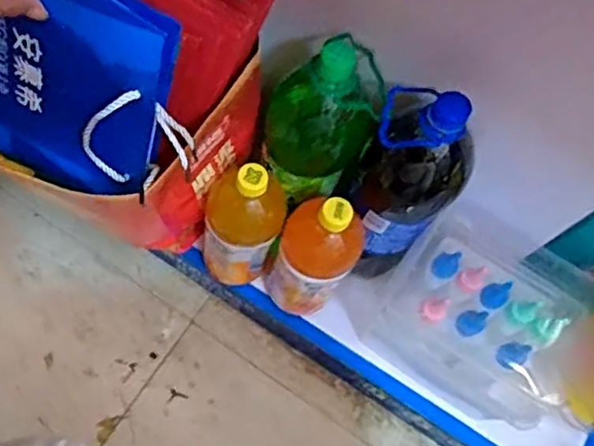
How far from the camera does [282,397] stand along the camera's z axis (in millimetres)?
825

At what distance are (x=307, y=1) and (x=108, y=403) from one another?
542 mm

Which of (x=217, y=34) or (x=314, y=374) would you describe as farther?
(x=314, y=374)

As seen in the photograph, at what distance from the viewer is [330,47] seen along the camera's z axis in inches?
21.49

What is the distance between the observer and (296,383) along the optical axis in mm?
831

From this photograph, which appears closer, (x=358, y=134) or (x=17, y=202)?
(x=358, y=134)

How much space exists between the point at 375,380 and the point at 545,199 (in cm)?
30.0

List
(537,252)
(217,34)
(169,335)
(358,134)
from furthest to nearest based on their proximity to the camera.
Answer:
(169,335), (537,252), (358,134), (217,34)

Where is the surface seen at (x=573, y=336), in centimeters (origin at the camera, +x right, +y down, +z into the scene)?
(28.6, 12.0, 69.8)

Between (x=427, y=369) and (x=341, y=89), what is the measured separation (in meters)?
0.381

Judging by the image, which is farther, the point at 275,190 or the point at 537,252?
the point at 537,252

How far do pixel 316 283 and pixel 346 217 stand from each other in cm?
10.2

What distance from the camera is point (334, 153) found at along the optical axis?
2.044 feet

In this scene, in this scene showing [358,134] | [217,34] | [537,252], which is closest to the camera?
[217,34]

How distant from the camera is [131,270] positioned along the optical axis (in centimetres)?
83.8

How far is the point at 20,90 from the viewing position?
19.99 inches

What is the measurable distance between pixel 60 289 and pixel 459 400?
0.529 meters

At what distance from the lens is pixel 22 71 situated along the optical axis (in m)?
0.492

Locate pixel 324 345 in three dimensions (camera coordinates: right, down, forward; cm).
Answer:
(3.2, 15.4, 79.1)

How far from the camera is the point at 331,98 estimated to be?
22.85 inches

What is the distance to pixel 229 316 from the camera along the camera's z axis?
33.09 inches

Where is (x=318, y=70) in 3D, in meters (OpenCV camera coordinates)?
(0.017, -0.134, 0.554)
